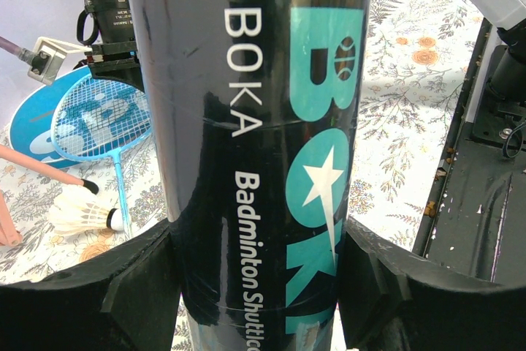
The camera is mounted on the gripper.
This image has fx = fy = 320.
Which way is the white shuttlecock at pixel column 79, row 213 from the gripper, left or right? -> left
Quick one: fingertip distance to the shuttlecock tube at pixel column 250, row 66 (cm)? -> 9.4 cm
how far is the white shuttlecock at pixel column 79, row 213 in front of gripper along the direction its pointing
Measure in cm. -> 12.6 cm
